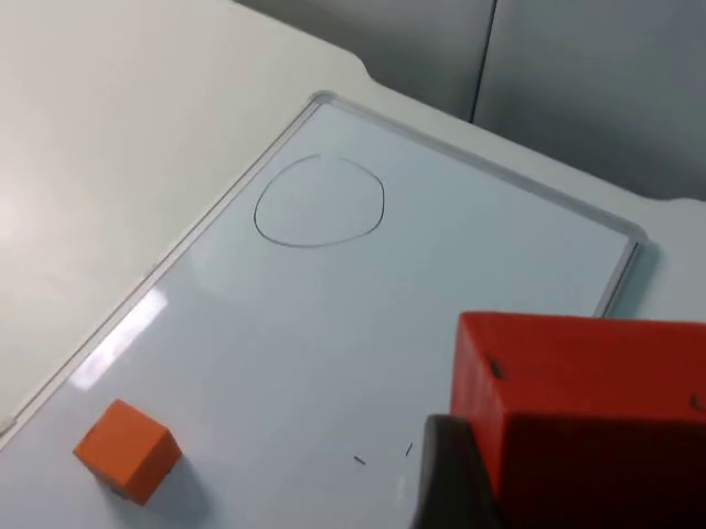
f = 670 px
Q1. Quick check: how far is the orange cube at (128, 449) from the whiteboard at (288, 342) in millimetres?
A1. 164 mm.

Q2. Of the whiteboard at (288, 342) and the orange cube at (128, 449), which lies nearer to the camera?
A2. The orange cube.

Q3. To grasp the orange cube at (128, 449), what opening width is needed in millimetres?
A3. 67 mm.

